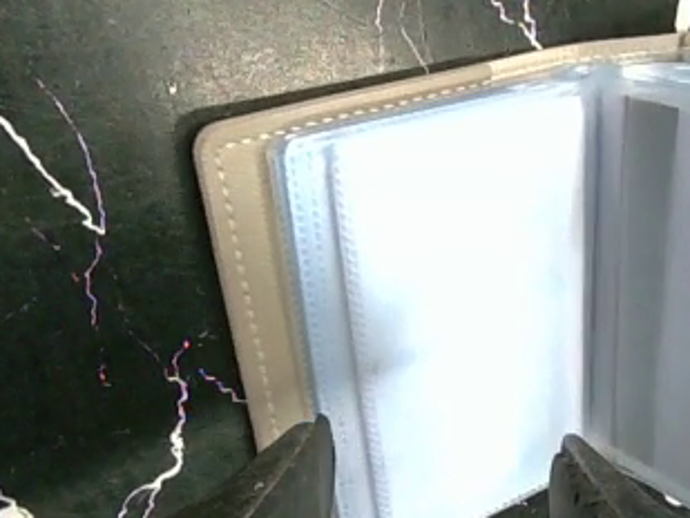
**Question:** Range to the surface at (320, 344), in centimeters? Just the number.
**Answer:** 17.2

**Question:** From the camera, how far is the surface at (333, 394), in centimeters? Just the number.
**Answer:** 17.7

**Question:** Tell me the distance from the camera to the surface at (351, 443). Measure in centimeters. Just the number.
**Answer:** 18.3

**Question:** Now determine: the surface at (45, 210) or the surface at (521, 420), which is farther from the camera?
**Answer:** surface at (521, 420)

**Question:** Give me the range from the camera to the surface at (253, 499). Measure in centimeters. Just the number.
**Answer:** 10.6

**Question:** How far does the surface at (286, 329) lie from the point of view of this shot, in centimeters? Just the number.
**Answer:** 17.0

